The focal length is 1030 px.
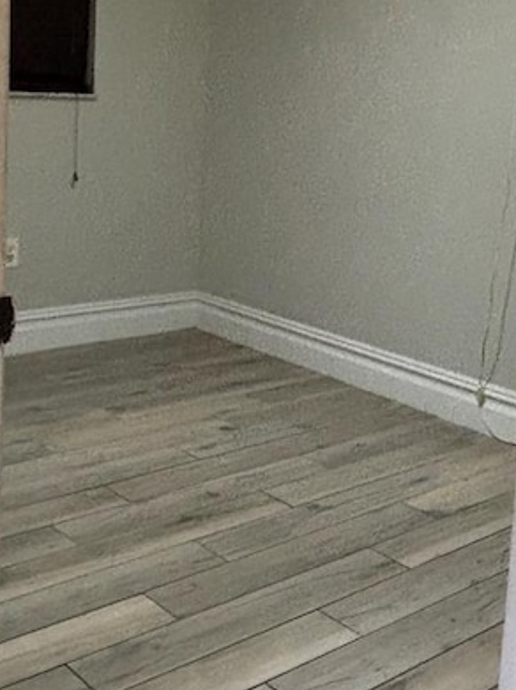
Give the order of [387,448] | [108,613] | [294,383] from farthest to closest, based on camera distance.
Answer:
[294,383]
[387,448]
[108,613]

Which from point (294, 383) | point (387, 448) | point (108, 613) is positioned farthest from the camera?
point (294, 383)

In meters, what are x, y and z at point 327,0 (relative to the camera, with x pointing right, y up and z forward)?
(0.27, 1.35, 3.93)

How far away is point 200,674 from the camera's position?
2223 millimetres

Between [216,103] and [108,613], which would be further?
[216,103]

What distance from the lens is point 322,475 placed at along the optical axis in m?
3.26

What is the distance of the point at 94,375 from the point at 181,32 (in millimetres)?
1555

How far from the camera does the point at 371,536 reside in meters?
2.86

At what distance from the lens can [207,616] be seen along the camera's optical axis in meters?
2.44

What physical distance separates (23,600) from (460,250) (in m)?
1.93

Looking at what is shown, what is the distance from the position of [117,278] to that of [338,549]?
2118 millimetres

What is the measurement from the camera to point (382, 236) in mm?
3895

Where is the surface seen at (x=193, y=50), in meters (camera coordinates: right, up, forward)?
(-0.29, 1.31, 4.51)

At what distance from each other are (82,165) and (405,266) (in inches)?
57.1

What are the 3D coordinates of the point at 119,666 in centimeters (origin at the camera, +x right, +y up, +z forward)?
(-28, -65, 224)

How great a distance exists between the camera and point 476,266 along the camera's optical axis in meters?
3.58

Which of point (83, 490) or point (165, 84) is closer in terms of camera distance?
point (83, 490)

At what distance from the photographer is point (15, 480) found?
311cm

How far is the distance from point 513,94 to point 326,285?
117 cm

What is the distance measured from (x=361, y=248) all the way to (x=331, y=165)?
1.18 feet

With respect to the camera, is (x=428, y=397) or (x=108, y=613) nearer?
(x=108, y=613)

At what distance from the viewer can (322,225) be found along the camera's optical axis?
4136 millimetres

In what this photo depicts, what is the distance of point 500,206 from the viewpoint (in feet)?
11.3
